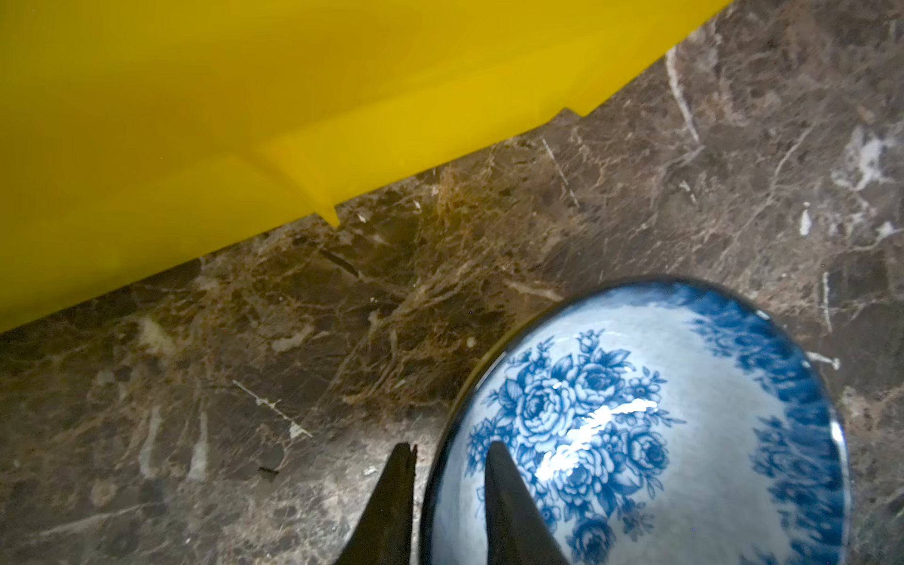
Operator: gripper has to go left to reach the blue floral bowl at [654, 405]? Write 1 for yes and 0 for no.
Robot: 0
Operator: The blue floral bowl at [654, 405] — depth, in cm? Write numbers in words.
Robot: twelve centimetres
